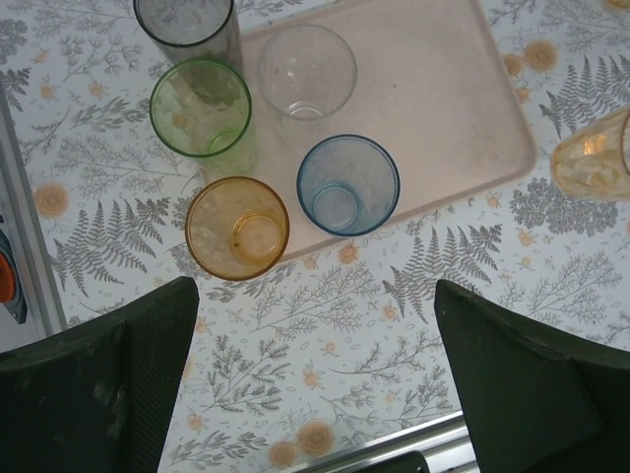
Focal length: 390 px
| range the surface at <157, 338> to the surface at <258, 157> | 36.2 centimeters |
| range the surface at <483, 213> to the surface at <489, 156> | 6.9 centimeters |
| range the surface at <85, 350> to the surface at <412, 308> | 40.6 centimeters |
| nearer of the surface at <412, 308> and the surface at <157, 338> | the surface at <157, 338> |
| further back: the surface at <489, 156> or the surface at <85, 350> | the surface at <489, 156> |
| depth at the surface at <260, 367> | 43.8 centimeters |
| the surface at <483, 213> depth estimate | 45.5 centimeters |
